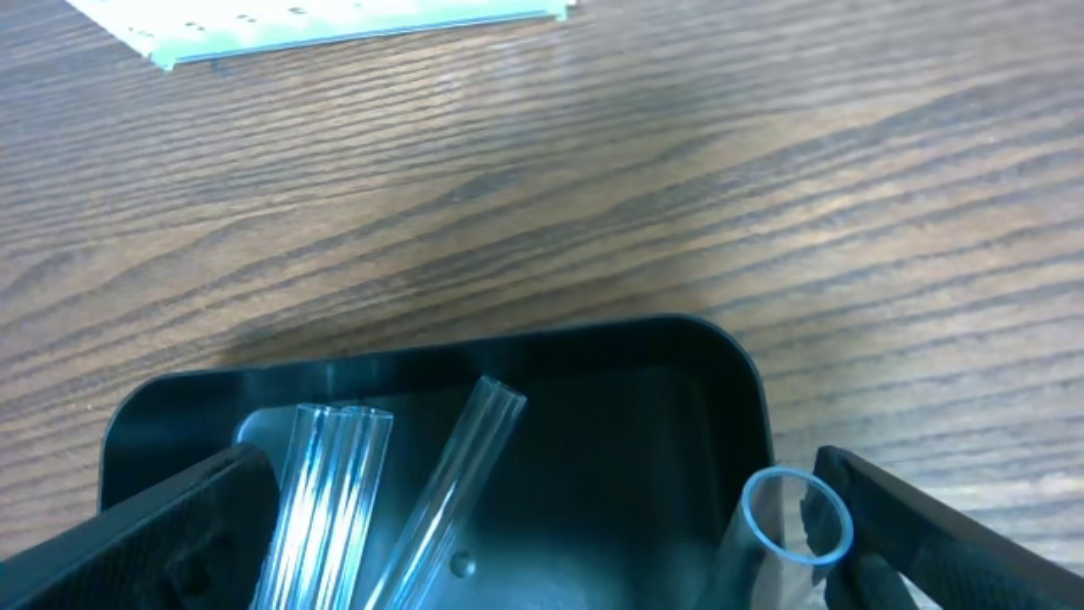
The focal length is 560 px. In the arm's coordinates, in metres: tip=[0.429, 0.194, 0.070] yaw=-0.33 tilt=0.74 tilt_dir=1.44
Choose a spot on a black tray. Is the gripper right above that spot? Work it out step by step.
Black tray: at (559, 382)
Going straight down, the gripper lands at: (586, 464)
Offset right in the image ≈ -0.008 m
Offset up in the image ≈ 0.027 m
Image right, in the arm's axes = (cos(yaw), sin(yaw)) = (cos(-0.33), sin(-0.33)) = (0.946, -0.324)
Image up, in the arm's axes = (-sin(yaw), cos(yaw)) = (0.324, 0.946)
Move = offset right · image right + offset up · image up = -0.008 · (0.946, -0.324) + 0.027 · (0.324, 0.946) = (0.001, 0.028) m
Target = tip + move = (0.429, 0.194) + (0.001, 0.028) = (0.430, 0.222) m
Length of the move = √(0.001² + 0.028²) = 0.028 m
Lined up (within 0.02 m)? 0.028 ≥ 0.02, so no
